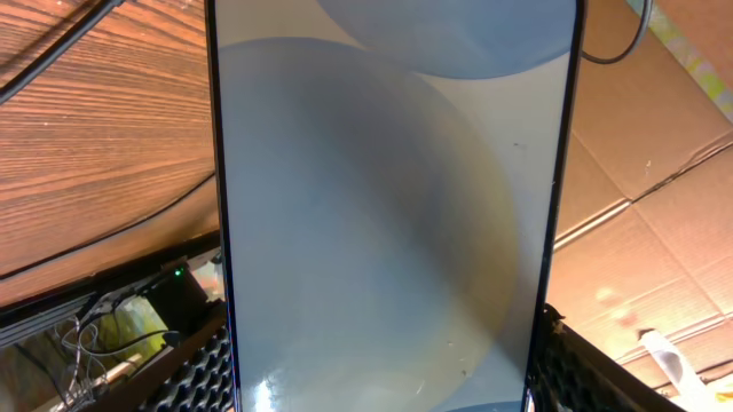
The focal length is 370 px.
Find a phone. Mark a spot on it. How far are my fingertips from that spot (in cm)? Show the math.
Where the fingertips would meet: at (363, 338), depth ≈ 9.5 cm
Phone: at (393, 101), depth ≈ 7.5 cm
Ahead = object depth − fingertip depth = 7.5 − 9.5 = -2.0 cm
Right of the fingertips ≈ 0.6 cm
Down from the fingertips ≈ -5.5 cm
Total distance = √(ahead² + right² + down²) = √((-2.0)² + 0.6² + (-5.5)²) = 5.9 cm
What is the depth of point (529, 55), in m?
0.07
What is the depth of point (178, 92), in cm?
24.7
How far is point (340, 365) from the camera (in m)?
0.09
